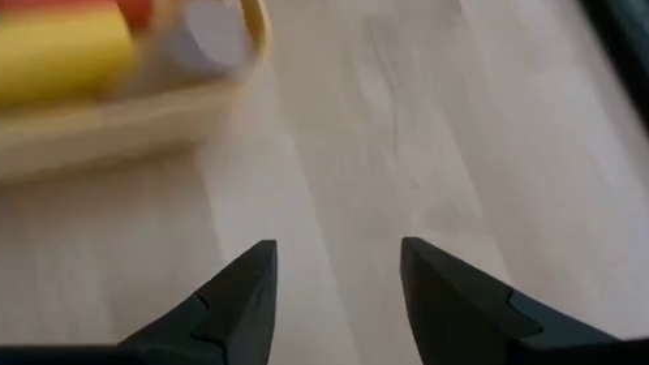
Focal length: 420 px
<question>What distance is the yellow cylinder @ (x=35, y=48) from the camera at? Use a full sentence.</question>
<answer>The scene depth at the yellow cylinder @ (x=35, y=48) is 145 mm.</answer>
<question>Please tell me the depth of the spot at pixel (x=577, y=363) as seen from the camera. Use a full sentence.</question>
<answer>In camera coordinates, the spot at pixel (x=577, y=363) has a depth of 48 mm.</answer>
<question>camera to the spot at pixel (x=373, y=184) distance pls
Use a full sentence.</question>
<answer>The camera is separated from the spot at pixel (x=373, y=184) by 212 mm.</answer>
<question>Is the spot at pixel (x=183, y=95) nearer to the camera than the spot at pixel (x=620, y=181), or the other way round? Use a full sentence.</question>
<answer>Comparing how far the spot at pixel (x=620, y=181) and the spot at pixel (x=183, y=95) are from the camera, the nearer is the spot at pixel (x=183, y=95).</answer>
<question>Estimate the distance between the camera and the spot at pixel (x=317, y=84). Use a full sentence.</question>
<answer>Seen from the camera, the spot at pixel (x=317, y=84) lies at a depth of 219 mm.</answer>
